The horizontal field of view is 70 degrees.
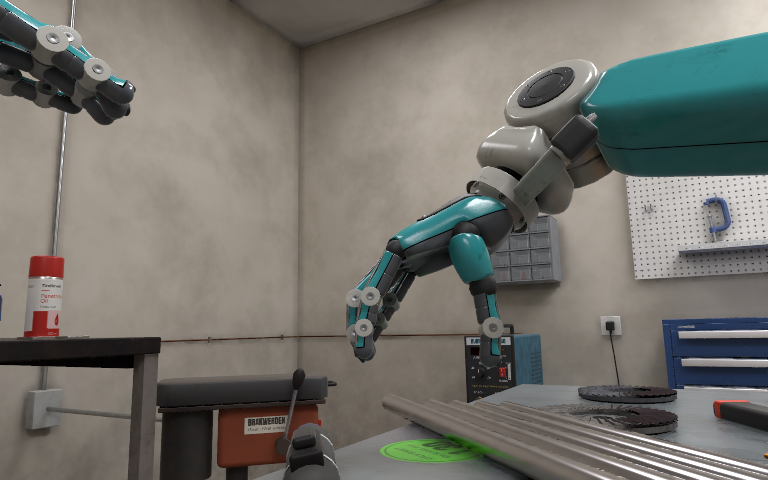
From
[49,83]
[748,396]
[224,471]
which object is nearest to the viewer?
[49,83]

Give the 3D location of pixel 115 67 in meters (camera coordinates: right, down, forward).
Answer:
(-1.182, -0.759, 2.399)

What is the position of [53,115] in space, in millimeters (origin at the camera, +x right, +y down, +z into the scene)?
(-1297, -489, 2139)

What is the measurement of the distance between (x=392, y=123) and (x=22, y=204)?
6.197 ft

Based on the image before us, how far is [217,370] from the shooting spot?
2739 millimetres

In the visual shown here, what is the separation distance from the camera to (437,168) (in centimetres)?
299.0

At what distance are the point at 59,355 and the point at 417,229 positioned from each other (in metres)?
0.84

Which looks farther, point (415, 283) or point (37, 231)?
point (415, 283)

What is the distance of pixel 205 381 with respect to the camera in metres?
1.35

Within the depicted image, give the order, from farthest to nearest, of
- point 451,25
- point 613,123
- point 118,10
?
point 451,25 → point 118,10 → point 613,123

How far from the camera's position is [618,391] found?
597mm

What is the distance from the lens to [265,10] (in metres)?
3.17

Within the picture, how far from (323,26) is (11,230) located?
2123mm

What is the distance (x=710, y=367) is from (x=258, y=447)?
151.1 centimetres

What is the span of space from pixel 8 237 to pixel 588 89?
2207mm

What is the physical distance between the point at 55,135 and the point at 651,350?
2.61m

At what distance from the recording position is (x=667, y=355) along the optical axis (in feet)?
6.32

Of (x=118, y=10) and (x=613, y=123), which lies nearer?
(x=613, y=123)

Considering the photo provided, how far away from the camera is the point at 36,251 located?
203.4 cm

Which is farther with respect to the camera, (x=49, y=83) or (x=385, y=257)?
(x=385, y=257)

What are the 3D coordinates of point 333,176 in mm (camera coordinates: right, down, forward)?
(-309, -389, 3335)

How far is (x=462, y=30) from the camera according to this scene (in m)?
3.02

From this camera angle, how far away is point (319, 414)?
3.16 m
